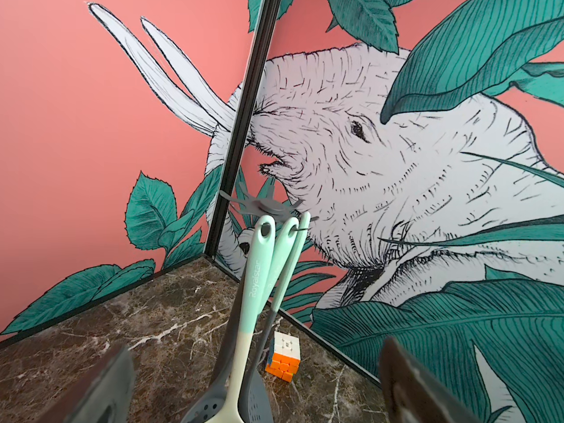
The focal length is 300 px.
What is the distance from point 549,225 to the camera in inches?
23.26

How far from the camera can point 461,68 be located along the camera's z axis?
59.7 cm

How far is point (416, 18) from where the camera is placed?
2.013 ft

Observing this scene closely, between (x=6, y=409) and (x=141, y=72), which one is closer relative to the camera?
(x=6, y=409)

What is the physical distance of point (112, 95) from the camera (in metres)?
0.520

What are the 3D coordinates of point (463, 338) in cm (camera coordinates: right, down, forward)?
(37.8, 24.9, 69.5)

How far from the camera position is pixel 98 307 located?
62.5cm

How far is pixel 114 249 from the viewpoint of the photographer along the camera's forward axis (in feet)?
2.182

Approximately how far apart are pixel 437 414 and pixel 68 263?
691mm

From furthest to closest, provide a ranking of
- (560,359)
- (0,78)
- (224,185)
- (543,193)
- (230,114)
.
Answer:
(224,185)
(230,114)
(560,359)
(543,193)
(0,78)

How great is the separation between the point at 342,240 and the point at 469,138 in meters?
0.341

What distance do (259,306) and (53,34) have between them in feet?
1.578

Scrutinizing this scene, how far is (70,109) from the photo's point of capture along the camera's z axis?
1.532 feet

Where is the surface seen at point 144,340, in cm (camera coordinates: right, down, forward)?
(-28.1, 24.3, 60.0)

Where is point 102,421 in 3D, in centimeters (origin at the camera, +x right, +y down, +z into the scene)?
(-4.8, 5.2, 7.9)

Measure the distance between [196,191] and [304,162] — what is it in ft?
1.018

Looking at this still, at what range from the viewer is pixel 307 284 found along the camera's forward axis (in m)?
0.854

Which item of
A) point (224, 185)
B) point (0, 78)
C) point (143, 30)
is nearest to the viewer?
point (0, 78)

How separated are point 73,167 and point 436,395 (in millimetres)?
613

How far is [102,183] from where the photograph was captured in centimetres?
57.3

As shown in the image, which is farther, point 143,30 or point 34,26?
point 143,30

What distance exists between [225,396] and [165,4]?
62.2 centimetres
